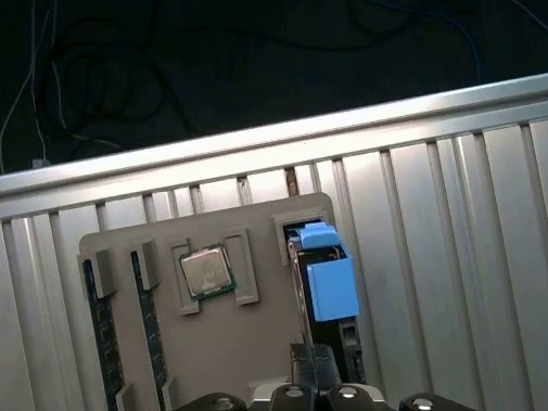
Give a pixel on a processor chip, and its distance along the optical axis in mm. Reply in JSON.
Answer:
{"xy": [206, 270], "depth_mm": 336}

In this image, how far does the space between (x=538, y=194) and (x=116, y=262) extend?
1.149 feet

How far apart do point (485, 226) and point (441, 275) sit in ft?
0.182

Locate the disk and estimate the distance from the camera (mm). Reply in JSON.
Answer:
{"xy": [329, 291], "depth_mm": 194}

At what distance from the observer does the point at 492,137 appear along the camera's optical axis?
34.8cm

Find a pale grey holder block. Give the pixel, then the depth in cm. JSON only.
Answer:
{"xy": [232, 332], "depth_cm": 34.7}

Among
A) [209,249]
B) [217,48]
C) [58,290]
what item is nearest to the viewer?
[209,249]

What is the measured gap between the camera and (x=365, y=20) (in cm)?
116.6

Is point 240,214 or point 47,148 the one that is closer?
point 240,214

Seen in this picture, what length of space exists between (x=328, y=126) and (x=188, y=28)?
0.977m

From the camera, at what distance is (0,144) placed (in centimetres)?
123.1

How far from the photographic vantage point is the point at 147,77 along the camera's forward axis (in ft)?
3.919

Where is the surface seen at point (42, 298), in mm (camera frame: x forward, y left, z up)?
(360, 191, -77)

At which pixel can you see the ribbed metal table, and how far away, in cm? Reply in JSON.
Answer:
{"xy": [502, 257], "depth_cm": 34.8}

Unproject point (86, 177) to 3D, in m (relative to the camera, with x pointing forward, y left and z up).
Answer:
(0.358, 0.155, 0.023)

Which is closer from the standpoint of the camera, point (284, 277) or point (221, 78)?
point (284, 277)

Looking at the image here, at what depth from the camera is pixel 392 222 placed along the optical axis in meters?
0.352

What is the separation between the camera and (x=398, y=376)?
0.351 m

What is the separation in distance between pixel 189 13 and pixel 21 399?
107.5 centimetres

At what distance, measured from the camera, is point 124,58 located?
1.197m

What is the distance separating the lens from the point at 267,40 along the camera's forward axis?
117.5 centimetres
